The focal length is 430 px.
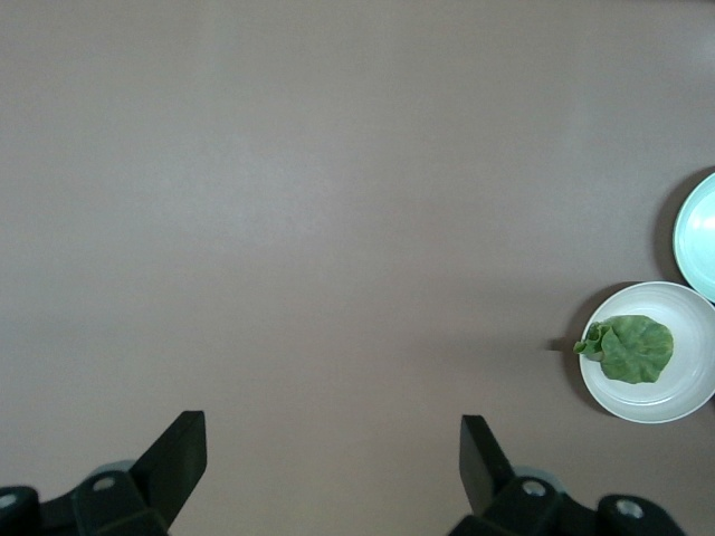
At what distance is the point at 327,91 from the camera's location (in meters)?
0.603

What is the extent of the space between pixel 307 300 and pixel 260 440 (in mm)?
226

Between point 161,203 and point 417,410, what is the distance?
0.481 m

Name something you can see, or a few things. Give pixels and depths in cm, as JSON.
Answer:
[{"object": "lettuce", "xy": [628, 348], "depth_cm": 59.2}]

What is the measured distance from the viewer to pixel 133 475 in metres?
0.115

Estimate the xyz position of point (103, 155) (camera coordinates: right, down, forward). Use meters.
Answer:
(-0.377, -0.171, 0.628)

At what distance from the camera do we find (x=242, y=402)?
2.125 ft

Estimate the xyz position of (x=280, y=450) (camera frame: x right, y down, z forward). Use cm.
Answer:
(-12.1, 26.8, 65.0)

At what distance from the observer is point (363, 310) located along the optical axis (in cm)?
62.6

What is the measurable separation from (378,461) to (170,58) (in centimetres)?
65.8

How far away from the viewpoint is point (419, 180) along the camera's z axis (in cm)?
60.7

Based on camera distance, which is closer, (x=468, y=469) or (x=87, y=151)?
(x=468, y=469)

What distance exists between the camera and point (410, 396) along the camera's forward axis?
633mm

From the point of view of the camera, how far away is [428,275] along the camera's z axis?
2.024 ft

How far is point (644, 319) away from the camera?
59.2 cm

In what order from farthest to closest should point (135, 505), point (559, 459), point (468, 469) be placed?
point (559, 459) > point (468, 469) > point (135, 505)

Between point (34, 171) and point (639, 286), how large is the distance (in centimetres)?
87.8
